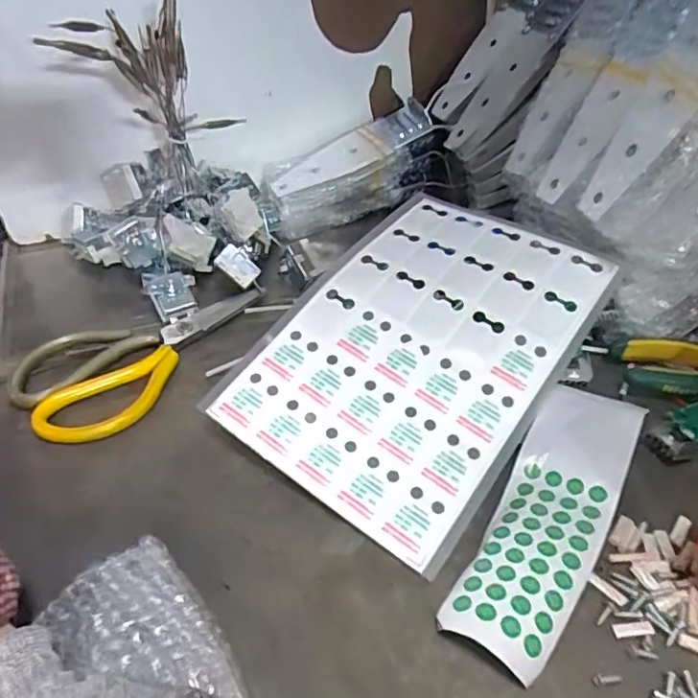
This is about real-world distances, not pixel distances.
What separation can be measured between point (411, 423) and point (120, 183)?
33.5cm

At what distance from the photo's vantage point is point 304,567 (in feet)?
1.004

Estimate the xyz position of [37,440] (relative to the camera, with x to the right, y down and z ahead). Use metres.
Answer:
(-0.207, 0.061, 0.368)

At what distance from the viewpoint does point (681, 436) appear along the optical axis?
1.185 ft

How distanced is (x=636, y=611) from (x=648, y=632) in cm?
1.1

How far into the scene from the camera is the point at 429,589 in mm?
298

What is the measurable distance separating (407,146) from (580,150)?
0.193 metres

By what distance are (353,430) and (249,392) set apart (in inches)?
2.85

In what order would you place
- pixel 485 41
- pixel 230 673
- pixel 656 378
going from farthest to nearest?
pixel 485 41
pixel 656 378
pixel 230 673

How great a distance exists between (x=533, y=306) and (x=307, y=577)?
0.755 feet

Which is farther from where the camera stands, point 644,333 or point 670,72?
point 644,333

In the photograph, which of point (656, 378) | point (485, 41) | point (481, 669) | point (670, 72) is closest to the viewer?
point (481, 669)

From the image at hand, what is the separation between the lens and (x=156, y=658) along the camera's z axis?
24.4 centimetres

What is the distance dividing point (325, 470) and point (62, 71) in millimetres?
425

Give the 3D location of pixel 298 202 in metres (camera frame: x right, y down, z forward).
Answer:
(-0.051, -0.148, 0.562)

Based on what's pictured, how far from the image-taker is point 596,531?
0.310m

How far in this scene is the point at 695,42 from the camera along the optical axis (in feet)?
1.115

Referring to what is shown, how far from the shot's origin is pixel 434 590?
0.977 feet

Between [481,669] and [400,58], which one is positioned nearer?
[481,669]

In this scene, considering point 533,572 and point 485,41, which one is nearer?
point 533,572

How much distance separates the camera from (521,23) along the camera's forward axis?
52.7 centimetres

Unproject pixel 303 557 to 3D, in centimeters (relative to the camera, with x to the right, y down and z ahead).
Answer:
(-2.6, 11.7, 31.0)

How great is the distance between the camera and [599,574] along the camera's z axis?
30.5 cm
